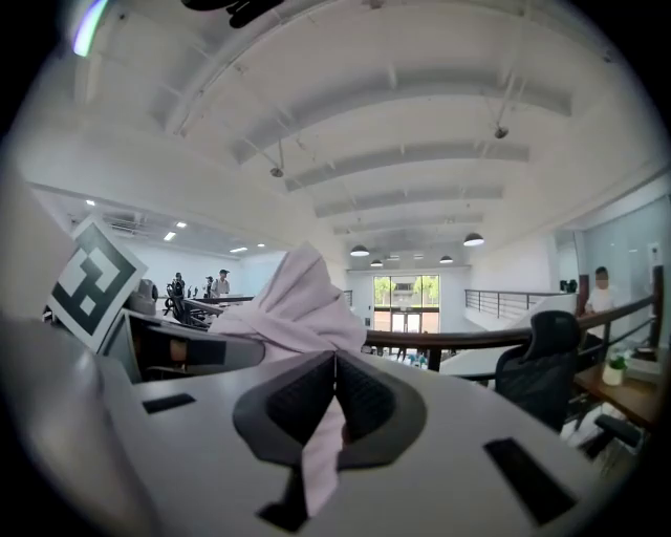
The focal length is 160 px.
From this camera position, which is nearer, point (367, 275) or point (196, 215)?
point (196, 215)

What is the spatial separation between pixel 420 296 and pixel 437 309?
0.92m

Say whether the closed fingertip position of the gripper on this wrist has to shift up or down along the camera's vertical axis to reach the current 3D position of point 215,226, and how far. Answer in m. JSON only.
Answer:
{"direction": "up", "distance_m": 0.792}

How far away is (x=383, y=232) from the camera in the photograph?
5.77m

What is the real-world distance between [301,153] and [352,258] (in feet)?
15.29

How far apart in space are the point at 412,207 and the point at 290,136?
12.106ft

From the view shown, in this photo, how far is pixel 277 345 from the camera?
14.1cm

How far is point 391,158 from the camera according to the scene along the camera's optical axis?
2.67 meters

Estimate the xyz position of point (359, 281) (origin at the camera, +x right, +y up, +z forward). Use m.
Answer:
(0.953, -0.497, 6.629)

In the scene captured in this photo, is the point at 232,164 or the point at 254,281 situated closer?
the point at 232,164

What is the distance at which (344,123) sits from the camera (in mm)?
1964

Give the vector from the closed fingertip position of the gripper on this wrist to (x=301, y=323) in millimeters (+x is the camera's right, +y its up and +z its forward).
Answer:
(-28, 0, 42)

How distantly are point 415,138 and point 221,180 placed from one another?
3.54m

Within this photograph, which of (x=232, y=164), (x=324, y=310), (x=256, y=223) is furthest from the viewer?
(x=256, y=223)

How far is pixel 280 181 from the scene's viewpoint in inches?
132.10

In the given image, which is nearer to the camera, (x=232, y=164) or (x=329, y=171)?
(x=232, y=164)

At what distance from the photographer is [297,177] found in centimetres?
339.8

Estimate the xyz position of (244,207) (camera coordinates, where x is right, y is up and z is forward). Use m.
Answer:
(-1.805, 1.236, 2.719)

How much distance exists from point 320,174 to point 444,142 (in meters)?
2.62

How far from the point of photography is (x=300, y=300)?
0.15 metres

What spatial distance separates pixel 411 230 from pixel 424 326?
12.761 feet

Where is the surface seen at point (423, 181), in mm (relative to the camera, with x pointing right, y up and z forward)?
(2127, 2171, 3301)

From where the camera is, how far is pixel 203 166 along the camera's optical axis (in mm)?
1880

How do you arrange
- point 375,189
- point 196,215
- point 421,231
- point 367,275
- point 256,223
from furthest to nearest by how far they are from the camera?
point 367,275 > point 421,231 > point 375,189 > point 256,223 > point 196,215

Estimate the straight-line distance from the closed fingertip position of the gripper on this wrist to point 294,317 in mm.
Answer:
57

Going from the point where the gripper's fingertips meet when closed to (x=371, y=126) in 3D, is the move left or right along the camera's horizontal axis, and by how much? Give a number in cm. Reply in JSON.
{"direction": "right", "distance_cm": 57.6}

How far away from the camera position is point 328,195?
410.8 cm
